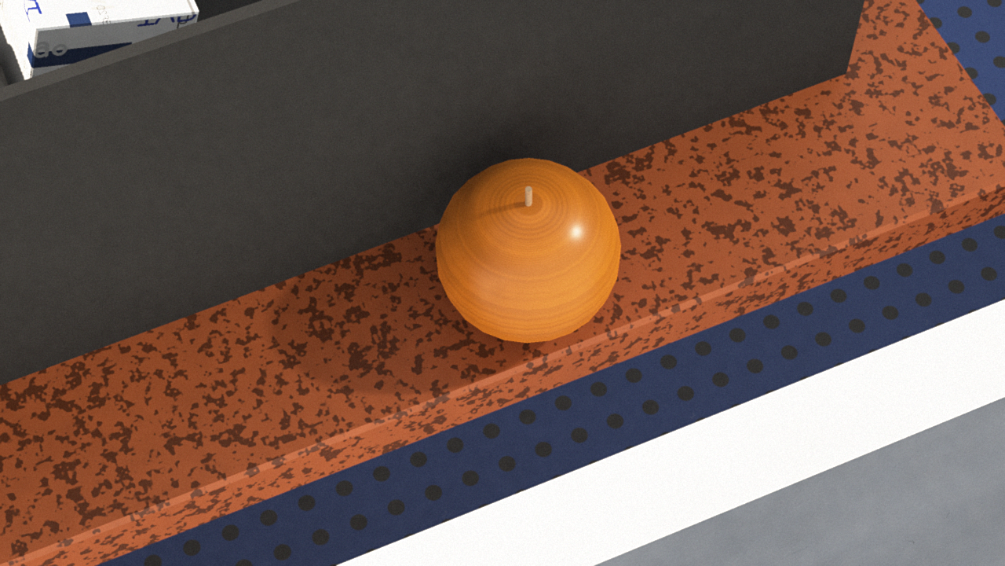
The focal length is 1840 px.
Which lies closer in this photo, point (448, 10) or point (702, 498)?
point (702, 498)

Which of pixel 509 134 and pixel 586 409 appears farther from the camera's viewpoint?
pixel 586 409

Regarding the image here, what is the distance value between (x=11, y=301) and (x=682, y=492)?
1.343 feet

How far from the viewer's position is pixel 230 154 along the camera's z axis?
69.2 centimetres

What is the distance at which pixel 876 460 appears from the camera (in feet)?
1.25

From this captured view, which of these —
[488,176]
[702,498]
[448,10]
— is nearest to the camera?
[702,498]

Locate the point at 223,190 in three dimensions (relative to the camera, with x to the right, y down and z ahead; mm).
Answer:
(-107, -35, 709)

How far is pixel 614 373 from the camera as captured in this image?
4.827 feet

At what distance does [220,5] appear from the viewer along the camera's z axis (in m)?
0.85

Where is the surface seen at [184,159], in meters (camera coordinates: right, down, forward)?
(-0.118, -0.046, 0.683)

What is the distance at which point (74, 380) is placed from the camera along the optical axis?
0.75 m

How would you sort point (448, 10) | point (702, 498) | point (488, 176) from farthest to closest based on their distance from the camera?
point (488, 176)
point (448, 10)
point (702, 498)

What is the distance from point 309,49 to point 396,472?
0.80 metres

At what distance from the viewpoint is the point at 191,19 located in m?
0.77

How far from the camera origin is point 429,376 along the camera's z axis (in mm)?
754

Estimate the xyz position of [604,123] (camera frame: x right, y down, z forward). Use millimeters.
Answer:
(43, -67, 782)

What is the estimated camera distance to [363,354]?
760 mm

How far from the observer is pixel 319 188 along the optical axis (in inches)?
28.89

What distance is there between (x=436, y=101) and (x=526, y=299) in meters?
0.09

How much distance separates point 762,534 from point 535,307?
0.33 m

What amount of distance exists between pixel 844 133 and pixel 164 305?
0.30 metres

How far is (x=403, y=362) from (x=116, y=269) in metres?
0.12
